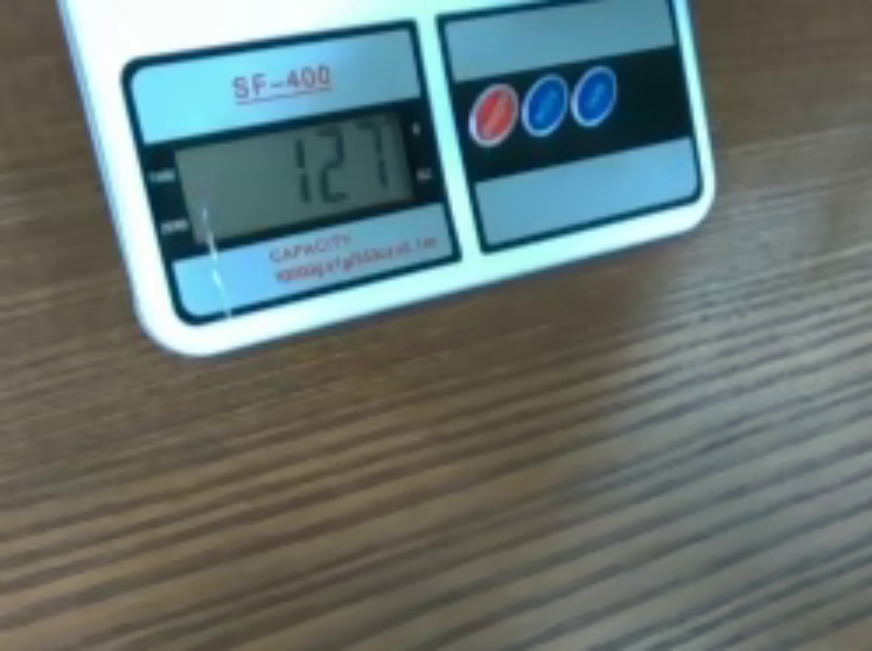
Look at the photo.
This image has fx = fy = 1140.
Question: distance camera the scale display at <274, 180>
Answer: 24.3 cm

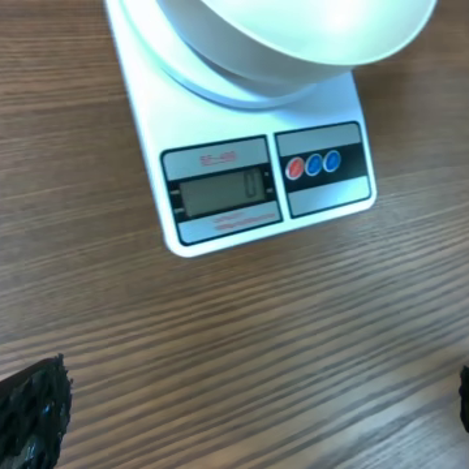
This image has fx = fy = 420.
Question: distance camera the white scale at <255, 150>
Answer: 25.9 cm

